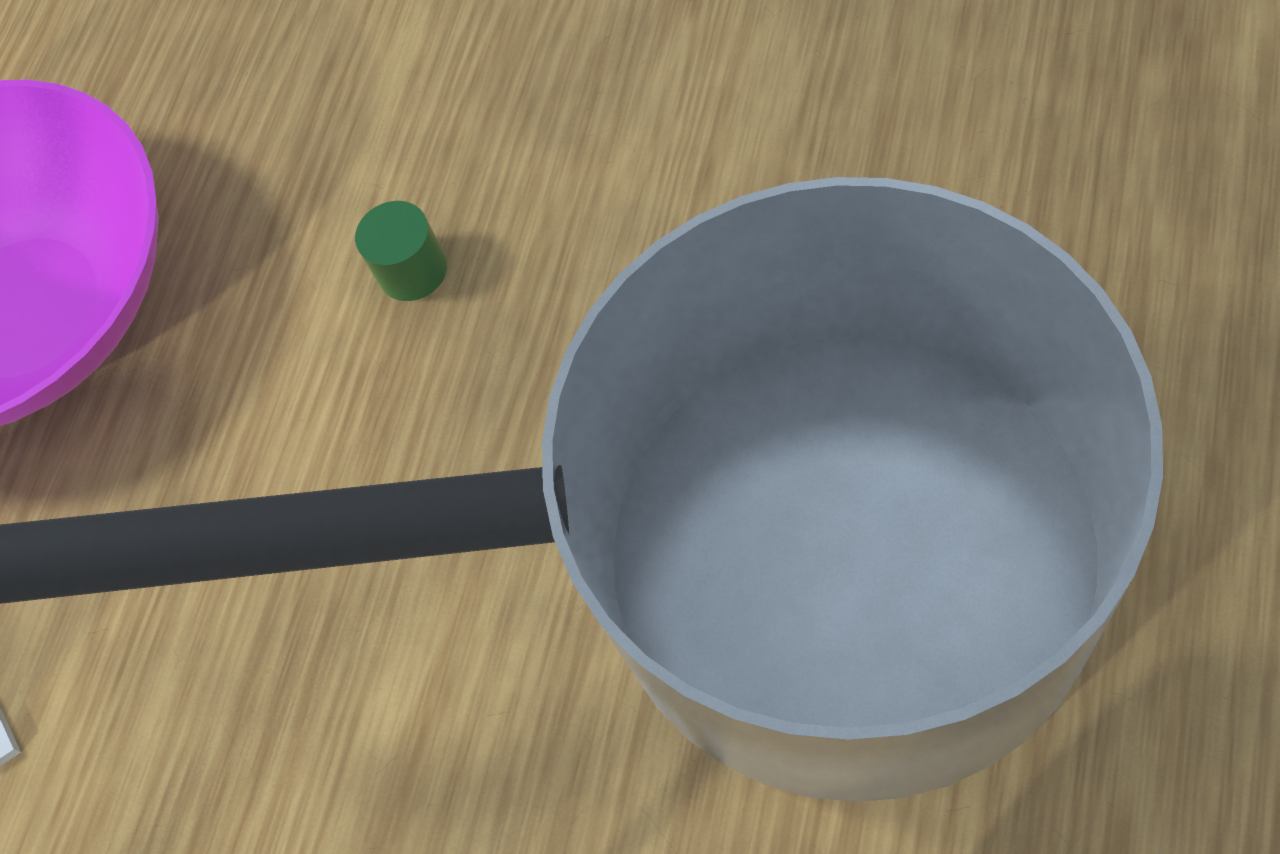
Determine the distance from the cylinder seen at x=401, y=250 to the pot seen at x=780, y=487. Give it in centimeters. Roughly is fine. Number only.
Answer:
16
Tell me how far into the scene pixel x=1143, y=370 sits, measured from the camera. Give it in centimeters. Roughly is fine. Number only.
Answer:
40
Tell me how far into the scene the pot seen at x=780, y=487 sits, measured from the camera. Give it in centimeters. Roughly is fine. Number only.
Answer:
50
